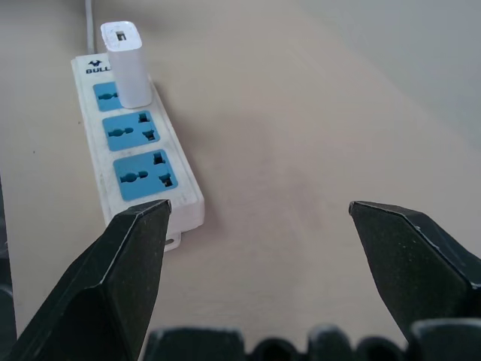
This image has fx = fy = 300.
[request] Planning a pinch grasp on the charger: how wide is it?
[reply] 0.023 m
[request] depth from camera for the charger
[A] 0.205 m [B] 0.098 m
[reply] A
